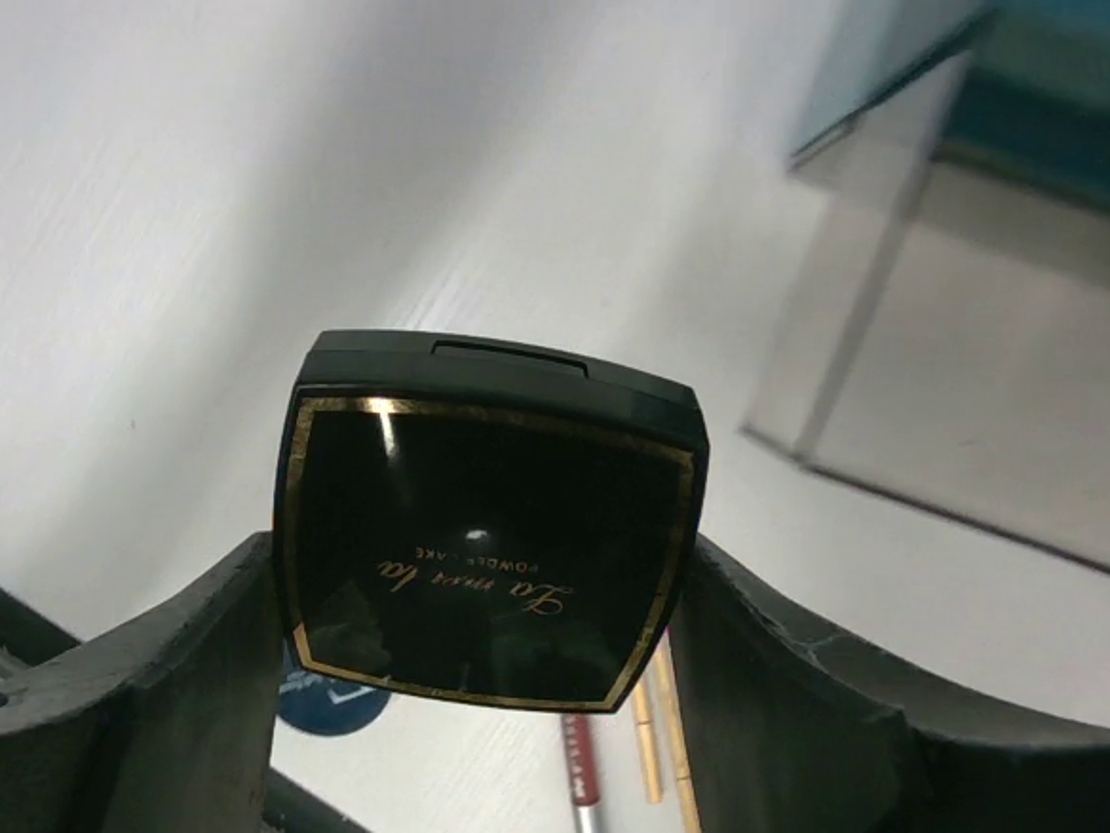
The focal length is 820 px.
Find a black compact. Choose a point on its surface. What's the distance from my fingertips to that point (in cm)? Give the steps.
Where the fingertips would meet: pixel (481, 548), depth ≈ 15.0 cm
Black compact: pixel (491, 472), depth ≈ 12.3 cm
Forward = object depth − fingertip depth = 12.3 − 15.0 = -2.7 cm
Right of the fingertips ≈ 0.2 cm
Down from the fingertips ≈ -1.4 cm
Total distance = √(forward² + right² + down²) = √((-2.7)² + 0.2² + (-1.4)²) = 3.0 cm
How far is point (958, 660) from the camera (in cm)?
36.5
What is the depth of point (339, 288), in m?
0.361
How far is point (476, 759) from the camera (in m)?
0.387
